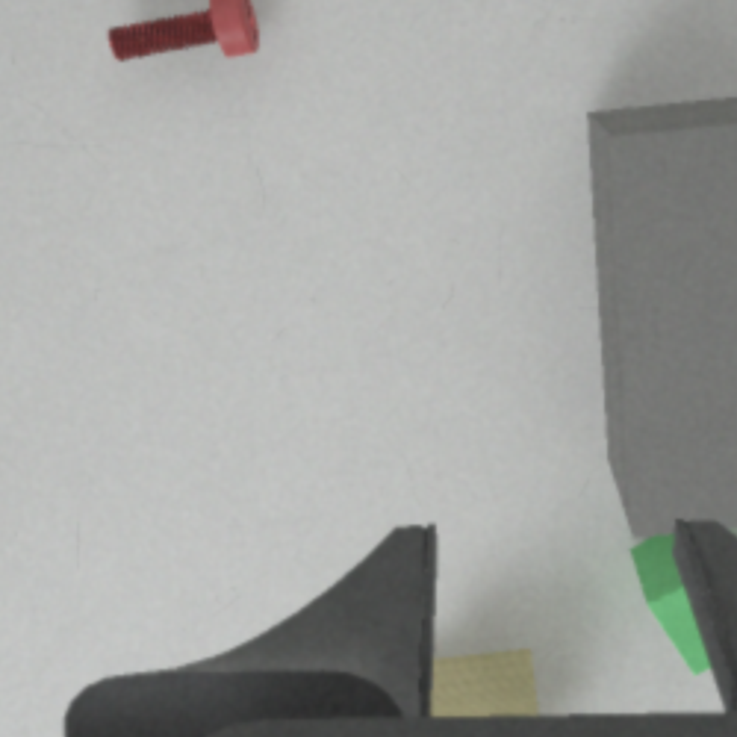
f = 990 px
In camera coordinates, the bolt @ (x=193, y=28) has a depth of 22.6 cm.
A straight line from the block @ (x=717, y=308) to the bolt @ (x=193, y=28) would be 13.3 cm long.
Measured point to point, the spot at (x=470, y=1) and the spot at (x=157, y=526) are 16.5 cm apart.
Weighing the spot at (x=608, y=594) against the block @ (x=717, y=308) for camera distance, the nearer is the block @ (x=717, y=308).
